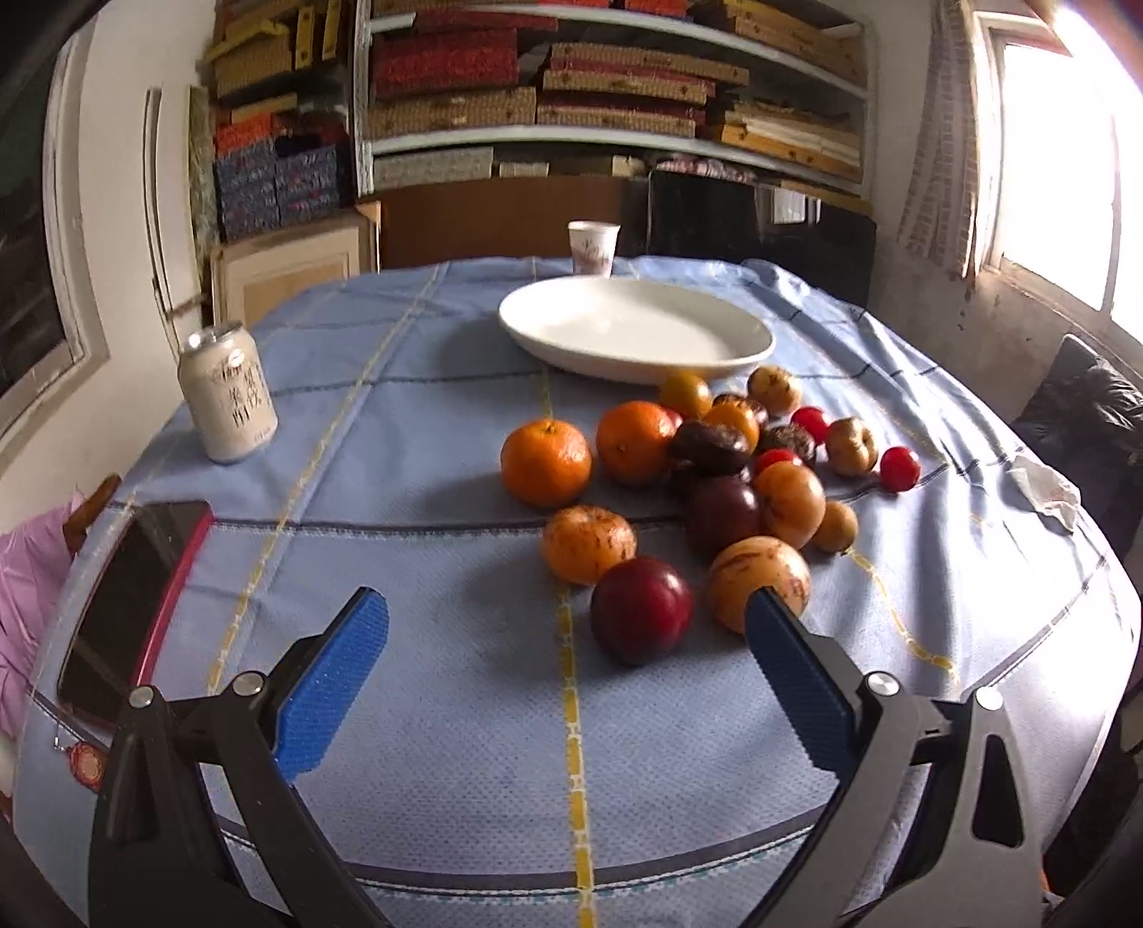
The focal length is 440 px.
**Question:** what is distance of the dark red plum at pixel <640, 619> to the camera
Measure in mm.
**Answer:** About 146 millimeters.

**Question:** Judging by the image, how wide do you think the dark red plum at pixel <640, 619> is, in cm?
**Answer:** About 3.9 centimeters.

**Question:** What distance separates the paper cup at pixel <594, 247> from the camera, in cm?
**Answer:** About 55.5 centimeters.

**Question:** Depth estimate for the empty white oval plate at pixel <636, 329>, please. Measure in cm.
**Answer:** About 42.9 centimeters.

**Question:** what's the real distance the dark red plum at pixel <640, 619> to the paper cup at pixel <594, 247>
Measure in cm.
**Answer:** About 54.7 centimeters.

